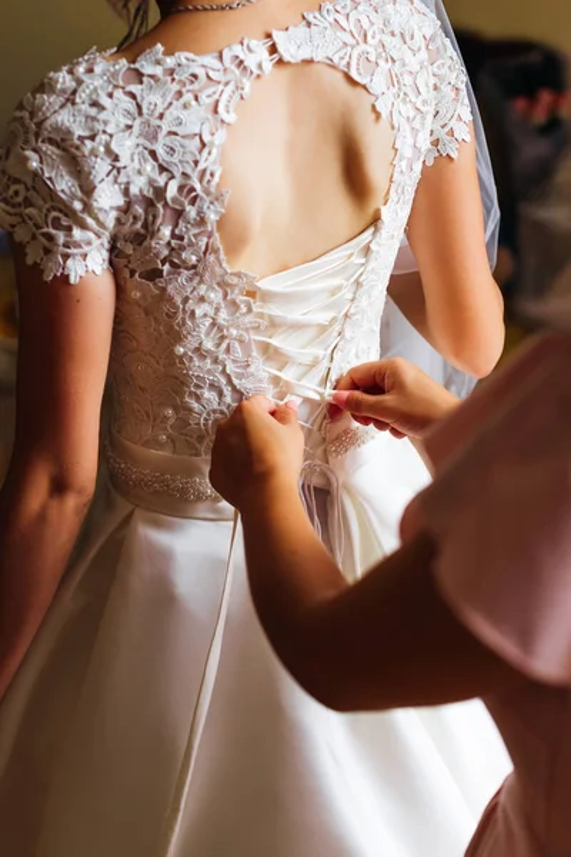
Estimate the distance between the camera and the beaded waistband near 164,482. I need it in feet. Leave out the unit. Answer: 5.1
